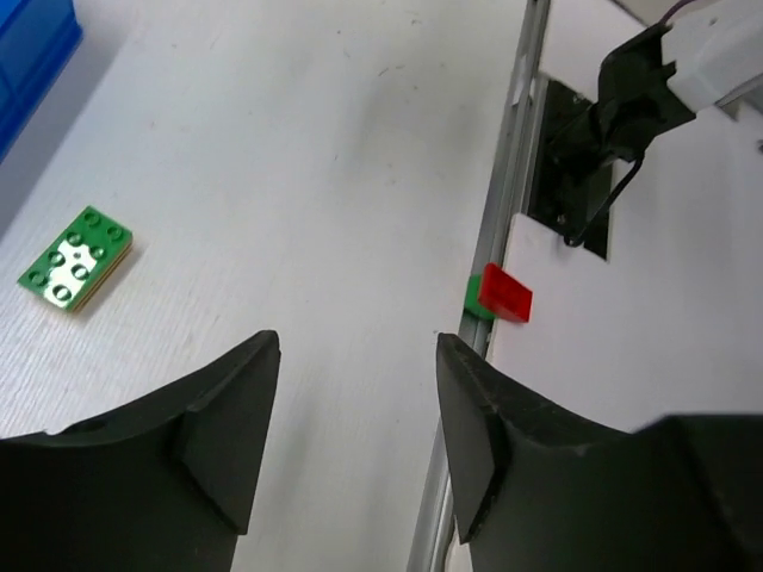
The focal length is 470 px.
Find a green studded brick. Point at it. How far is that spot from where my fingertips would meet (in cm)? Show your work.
Where the fingertips would meet: pixel (355, 343), depth ≈ 14.9 cm
Green studded brick: pixel (69, 271), depth ≈ 28.7 cm
Forward = object depth - fingertip depth = 28.7 - 14.9 = 13.8 cm
Right of the fingertips ≈ -18.2 cm
Down from the fingertips ≈ -2.9 cm
Distance = sqrt(forward^2 + right^2 + down^2) = sqrt(13.8^2 + (-18.2)^2 + (-2.9)^2) = 23.0 cm
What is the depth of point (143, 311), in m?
0.324
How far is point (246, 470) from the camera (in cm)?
11.4
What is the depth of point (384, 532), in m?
0.350
